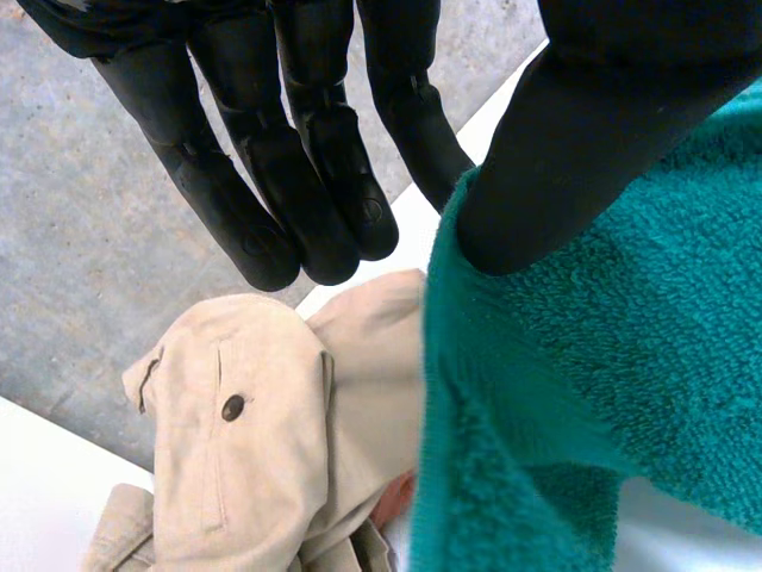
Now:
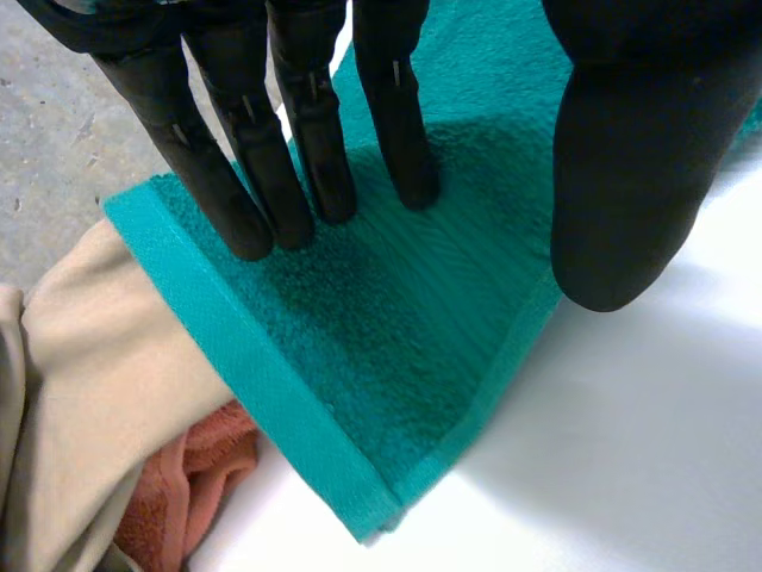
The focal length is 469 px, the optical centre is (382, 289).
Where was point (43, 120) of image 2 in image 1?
hidden
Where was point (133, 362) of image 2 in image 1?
[406, 398]
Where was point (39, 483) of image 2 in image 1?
[341, 460]
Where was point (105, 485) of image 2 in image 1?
[393, 475]
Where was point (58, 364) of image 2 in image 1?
[351, 384]
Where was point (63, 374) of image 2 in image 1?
[354, 392]
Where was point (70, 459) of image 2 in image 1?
[365, 451]
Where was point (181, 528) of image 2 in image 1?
[390, 506]
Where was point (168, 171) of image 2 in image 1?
hidden
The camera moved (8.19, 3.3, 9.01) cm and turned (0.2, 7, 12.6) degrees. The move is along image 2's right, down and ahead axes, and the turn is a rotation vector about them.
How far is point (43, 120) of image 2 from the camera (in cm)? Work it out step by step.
Same point in image 1: hidden, so can't triangulate
Depth by eye ~ 44.3 cm
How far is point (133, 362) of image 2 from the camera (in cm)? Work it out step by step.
Same point in image 1: (406, 398)
Lens distortion: small
With the camera's turn undone = (406, 398) rotated by (-0.2, -7, -12.6) degrees = (372, 398)
Parallax in x = 372 - 133 = 239 px
Pixels from centre = 372 - 382 = -10 px
Depth = (focal length * move right - pixels from centre * move ahead) / parallax = (469 * 8.19 - (-10) * 9.01) / 239 = (3841.11 - (-90.1)) / 239 = 3931.21 / 239 = 16.4 cm
